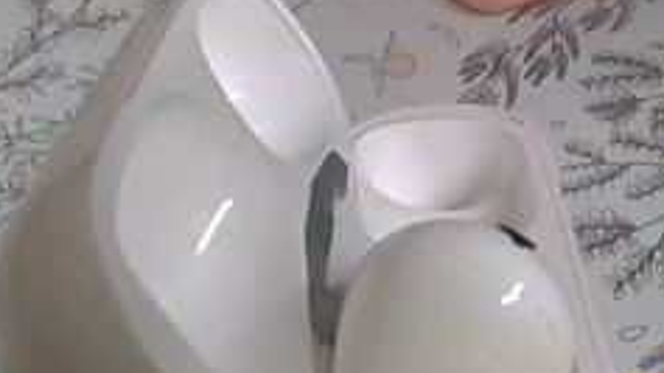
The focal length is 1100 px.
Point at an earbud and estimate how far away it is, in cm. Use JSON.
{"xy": [455, 340], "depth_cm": 6.3}
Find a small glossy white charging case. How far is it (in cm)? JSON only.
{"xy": [205, 206], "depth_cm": 6.9}
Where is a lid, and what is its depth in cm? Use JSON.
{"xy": [163, 256], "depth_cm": 6.2}
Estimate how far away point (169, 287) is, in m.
0.061
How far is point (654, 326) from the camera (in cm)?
25.2
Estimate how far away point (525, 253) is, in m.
0.066
